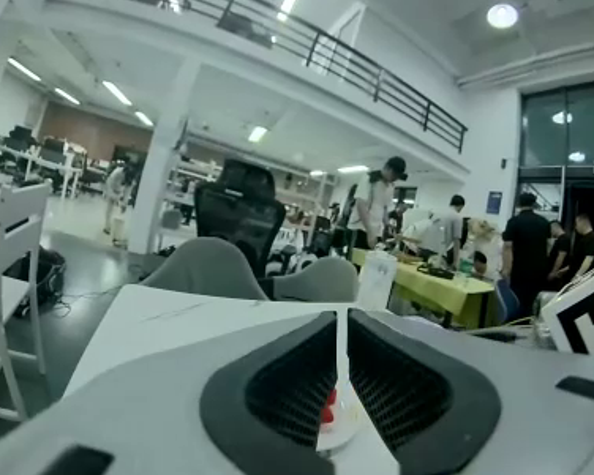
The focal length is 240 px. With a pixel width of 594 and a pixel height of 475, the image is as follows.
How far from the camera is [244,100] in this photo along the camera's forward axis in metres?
3.370

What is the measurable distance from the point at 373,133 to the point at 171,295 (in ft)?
12.369

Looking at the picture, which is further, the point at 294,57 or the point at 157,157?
the point at 294,57

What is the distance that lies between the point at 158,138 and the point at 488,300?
11.712ft

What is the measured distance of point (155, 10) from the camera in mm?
1931

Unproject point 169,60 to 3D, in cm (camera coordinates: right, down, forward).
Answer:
(-177.5, -222.5, 249.8)

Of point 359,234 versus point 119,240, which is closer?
point 359,234

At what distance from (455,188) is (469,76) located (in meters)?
2.819

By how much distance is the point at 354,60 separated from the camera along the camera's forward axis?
3.304 m

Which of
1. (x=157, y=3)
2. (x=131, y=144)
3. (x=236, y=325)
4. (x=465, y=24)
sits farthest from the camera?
(x=131, y=144)

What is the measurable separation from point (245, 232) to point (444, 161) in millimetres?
4628

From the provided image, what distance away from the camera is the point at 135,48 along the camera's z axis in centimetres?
228.8

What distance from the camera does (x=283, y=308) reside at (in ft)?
2.055

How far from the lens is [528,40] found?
8.017 ft

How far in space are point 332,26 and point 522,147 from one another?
5.179m

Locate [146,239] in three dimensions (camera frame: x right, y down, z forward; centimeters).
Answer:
(-176.1, 6.4, 265.3)

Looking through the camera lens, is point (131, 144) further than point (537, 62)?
Yes

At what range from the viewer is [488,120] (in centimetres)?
387.0

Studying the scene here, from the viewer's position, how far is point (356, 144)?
4238mm

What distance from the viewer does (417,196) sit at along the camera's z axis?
5.588 meters

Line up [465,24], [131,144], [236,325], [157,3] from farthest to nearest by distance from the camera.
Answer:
[131,144] → [465,24] → [157,3] → [236,325]

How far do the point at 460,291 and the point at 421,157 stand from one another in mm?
3524

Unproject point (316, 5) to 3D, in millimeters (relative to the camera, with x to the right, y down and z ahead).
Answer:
(249, -5043, 3758)
